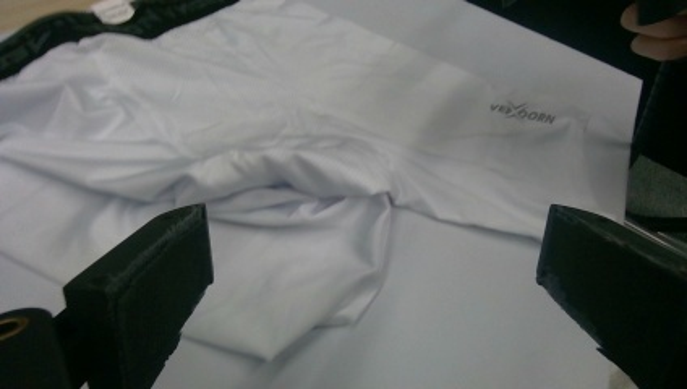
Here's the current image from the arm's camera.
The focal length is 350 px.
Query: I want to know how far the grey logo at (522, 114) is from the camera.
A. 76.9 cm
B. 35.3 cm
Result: B.
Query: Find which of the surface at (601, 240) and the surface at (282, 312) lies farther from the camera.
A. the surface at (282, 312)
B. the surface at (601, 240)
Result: A.
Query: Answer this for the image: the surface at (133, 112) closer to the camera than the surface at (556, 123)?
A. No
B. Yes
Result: B.
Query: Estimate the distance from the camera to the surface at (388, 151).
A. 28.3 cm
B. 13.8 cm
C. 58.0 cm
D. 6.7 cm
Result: A.
